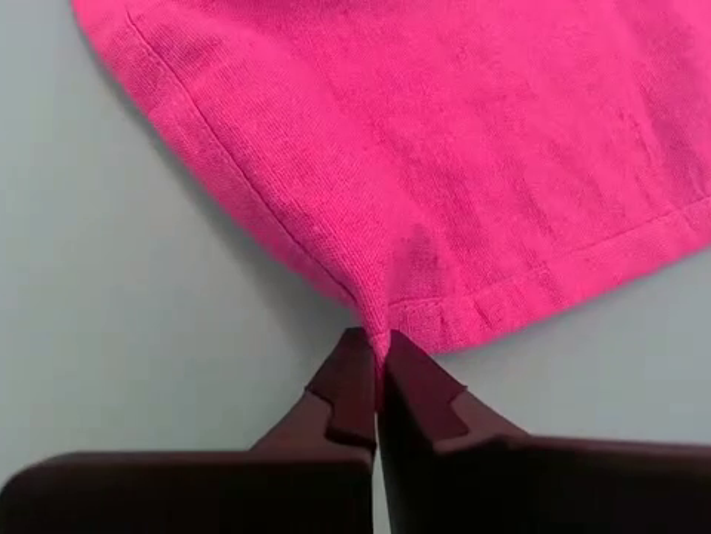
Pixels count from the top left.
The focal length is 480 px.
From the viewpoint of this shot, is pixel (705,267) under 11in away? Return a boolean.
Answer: True
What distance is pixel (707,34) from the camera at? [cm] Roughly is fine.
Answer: About 16cm.
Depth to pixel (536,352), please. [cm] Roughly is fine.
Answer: Roughly 14cm.
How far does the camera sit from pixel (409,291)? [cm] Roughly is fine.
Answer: The depth is 13cm.
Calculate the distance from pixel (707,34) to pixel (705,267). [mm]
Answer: Just about 76mm.
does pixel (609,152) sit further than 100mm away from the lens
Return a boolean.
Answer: True
